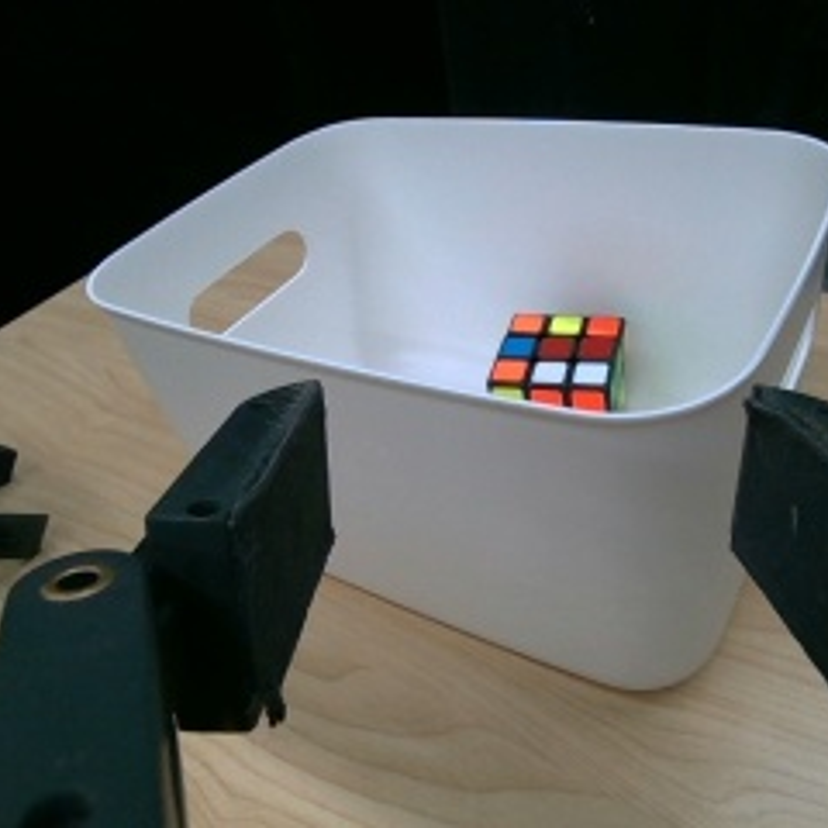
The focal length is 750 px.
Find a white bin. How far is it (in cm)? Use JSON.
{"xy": [536, 515], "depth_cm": 22.1}
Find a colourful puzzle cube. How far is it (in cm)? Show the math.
Location: (560, 353)
Edges: (495, 362), (622, 362)
Span in the image = 622 − 495 = 127 px
Actual span ≈ 5.8 cm
Depth = focal length × actual span ÷ span in the image = 750 × 5.8 ÷ 127 = 34.3 cm
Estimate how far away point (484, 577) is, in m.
0.263
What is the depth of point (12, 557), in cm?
38.2
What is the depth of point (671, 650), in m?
0.253
